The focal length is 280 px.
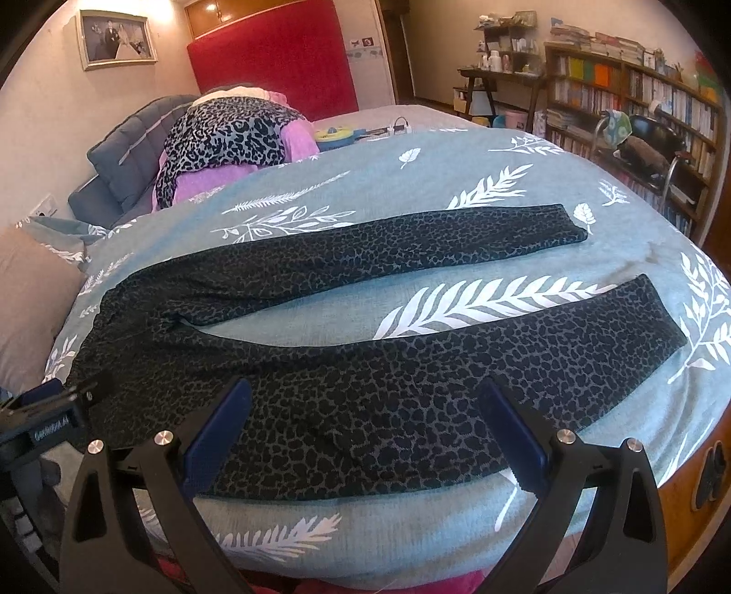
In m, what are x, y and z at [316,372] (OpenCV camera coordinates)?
(-0.046, 0.071, 0.268)

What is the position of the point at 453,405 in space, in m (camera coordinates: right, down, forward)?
(0.076, 0.087, 0.214)

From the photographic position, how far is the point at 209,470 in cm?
6.9

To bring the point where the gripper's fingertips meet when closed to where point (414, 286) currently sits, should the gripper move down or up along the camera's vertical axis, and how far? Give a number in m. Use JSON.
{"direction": "up", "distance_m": 0.053}

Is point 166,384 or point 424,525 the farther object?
point 166,384

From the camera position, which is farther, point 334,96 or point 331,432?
point 334,96

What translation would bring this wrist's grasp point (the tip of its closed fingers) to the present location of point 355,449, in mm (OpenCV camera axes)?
(-7, 79, 67)

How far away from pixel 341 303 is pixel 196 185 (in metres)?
0.983

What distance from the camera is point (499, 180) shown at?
491 mm

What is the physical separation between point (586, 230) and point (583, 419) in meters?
0.322

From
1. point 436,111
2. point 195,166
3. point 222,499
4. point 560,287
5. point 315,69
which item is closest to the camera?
point 222,499

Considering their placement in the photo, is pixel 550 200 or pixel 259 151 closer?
pixel 550 200

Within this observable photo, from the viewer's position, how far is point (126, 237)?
618 mm

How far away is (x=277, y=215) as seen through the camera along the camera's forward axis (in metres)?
0.542

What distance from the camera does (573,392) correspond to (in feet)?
0.603

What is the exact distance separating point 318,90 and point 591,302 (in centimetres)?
353.0

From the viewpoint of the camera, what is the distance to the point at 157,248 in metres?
0.543

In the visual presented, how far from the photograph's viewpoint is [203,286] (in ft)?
1.308

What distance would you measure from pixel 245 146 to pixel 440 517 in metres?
1.186

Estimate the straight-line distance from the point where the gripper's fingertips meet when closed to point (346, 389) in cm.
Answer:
12.5

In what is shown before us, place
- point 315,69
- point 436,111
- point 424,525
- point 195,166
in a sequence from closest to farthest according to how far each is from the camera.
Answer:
point 424,525 → point 195,166 → point 436,111 → point 315,69

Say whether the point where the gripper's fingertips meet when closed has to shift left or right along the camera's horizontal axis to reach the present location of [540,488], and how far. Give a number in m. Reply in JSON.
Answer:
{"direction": "right", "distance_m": 0.049}

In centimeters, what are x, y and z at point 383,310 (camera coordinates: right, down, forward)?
(2.3, 1.2, 32.2)

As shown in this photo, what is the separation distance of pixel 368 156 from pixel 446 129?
26.2cm

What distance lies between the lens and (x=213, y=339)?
1.026ft

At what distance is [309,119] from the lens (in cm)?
284.0

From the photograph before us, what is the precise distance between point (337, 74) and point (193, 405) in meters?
3.603
